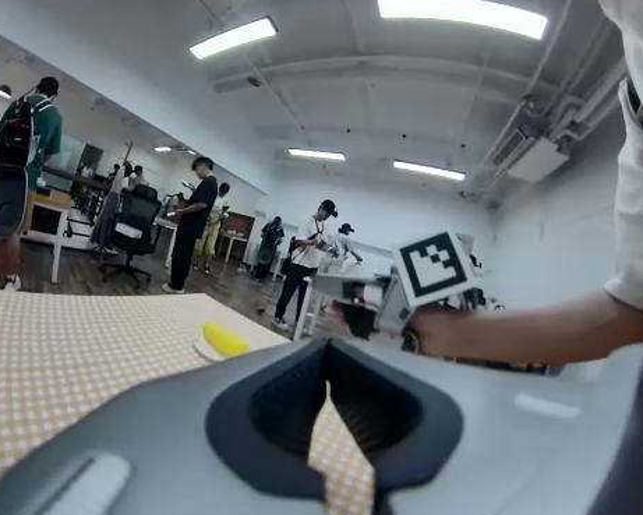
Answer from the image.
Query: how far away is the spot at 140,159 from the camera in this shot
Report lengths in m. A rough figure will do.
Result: 4.4 meters
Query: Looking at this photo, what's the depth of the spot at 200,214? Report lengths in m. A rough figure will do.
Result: 2.2 meters
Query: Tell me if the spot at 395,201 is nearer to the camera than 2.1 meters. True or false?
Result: false
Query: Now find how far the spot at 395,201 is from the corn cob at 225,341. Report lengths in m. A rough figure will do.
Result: 4.7 meters
